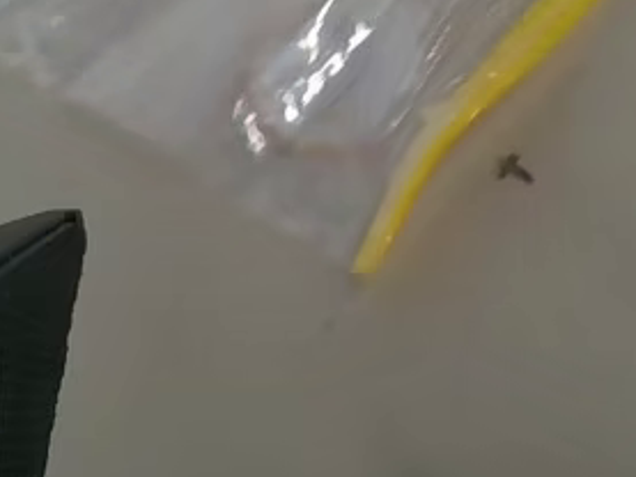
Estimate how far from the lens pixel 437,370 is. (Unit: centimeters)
Roughly 15.1cm from the viewpoint.
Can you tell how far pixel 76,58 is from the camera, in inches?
Around 8.1in.
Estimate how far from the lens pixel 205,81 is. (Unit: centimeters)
I'd estimate 19.9cm.
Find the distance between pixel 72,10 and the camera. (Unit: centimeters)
It's roughly 21.6cm from the lens.
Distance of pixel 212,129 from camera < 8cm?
No.
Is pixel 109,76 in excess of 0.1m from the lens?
Yes.
